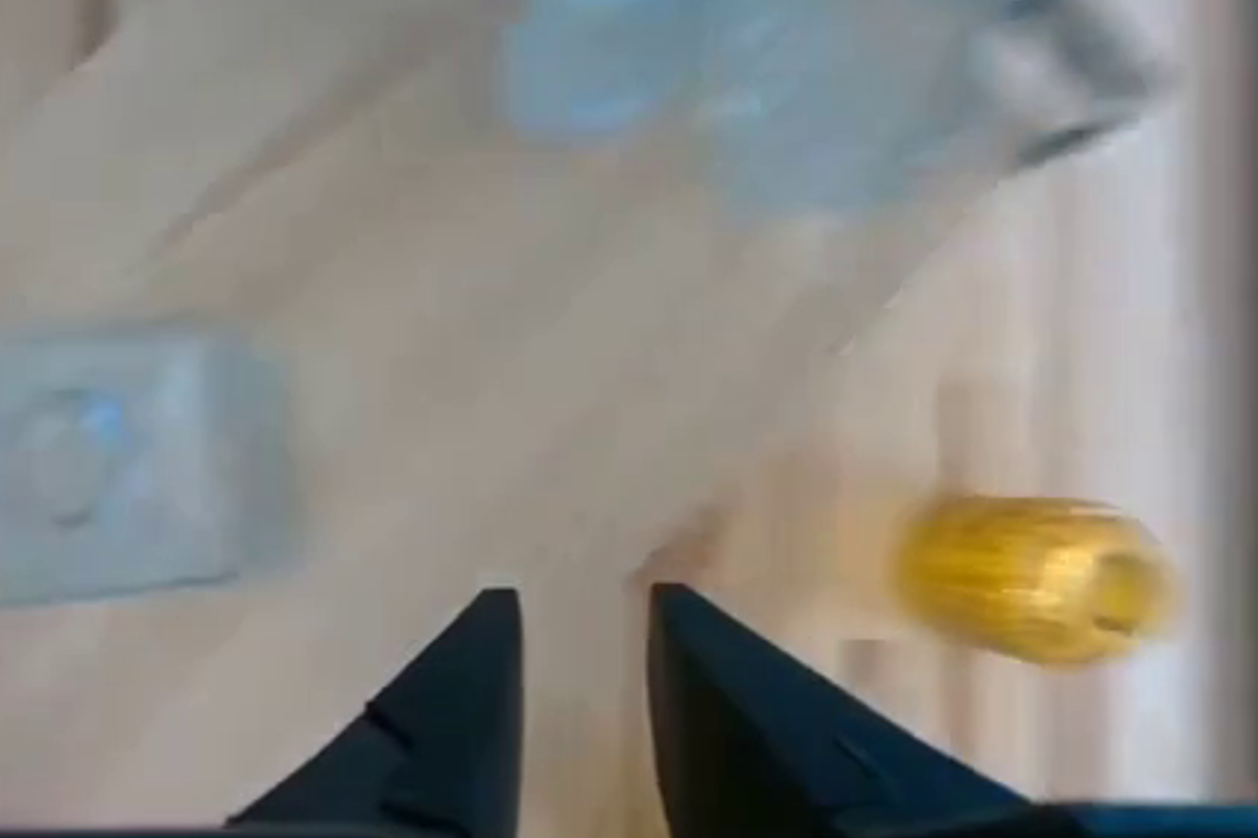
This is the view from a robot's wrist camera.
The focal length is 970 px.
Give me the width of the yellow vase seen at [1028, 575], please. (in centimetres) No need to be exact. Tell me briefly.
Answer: The width across the yellow vase seen at [1028, 575] works out to 6 centimetres.
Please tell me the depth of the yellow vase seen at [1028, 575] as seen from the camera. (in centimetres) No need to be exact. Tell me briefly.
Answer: The depth of the yellow vase seen at [1028, 575] is 32 centimetres.
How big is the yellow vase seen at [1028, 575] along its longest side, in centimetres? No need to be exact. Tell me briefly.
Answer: The actual length of the yellow vase seen at [1028, 575] is close to 11 centimetres.
